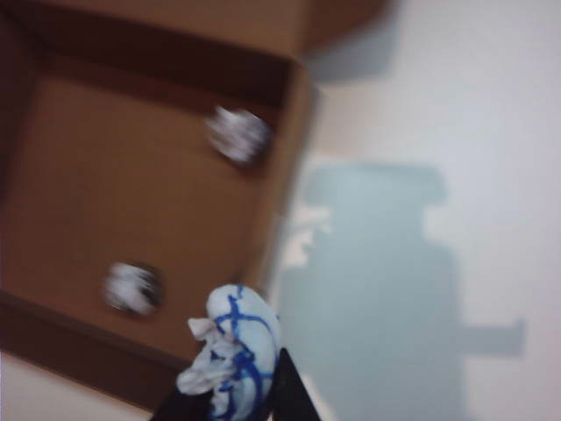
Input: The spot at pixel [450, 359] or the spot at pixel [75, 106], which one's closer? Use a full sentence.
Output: Depth-wise, of the spot at pixel [75, 106] and the spot at pixel [450, 359], the nearer is the spot at pixel [450, 359].
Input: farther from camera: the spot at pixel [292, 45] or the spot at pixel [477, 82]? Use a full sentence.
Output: Out of the spot at pixel [292, 45] and the spot at pixel [477, 82], the one further from the camera is the spot at pixel [477, 82].
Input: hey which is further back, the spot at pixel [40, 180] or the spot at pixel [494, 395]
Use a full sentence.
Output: Depth comparison of the spot at pixel [40, 180] and the spot at pixel [494, 395]: the farther is the spot at pixel [40, 180].
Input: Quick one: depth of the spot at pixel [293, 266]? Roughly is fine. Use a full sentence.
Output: In camera coordinates, the spot at pixel [293, 266] has a depth of 255 mm.
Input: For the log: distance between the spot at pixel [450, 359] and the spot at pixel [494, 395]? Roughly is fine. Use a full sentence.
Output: The spot at pixel [450, 359] and the spot at pixel [494, 395] are 31 mm apart.
